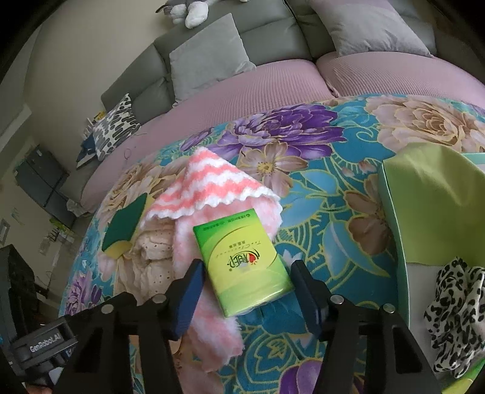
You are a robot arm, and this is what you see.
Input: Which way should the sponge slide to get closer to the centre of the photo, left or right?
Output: right
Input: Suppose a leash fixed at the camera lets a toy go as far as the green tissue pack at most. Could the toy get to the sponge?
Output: no
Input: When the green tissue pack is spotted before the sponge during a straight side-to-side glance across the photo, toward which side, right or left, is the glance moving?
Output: left
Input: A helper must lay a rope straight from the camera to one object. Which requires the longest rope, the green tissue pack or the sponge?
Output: the sponge
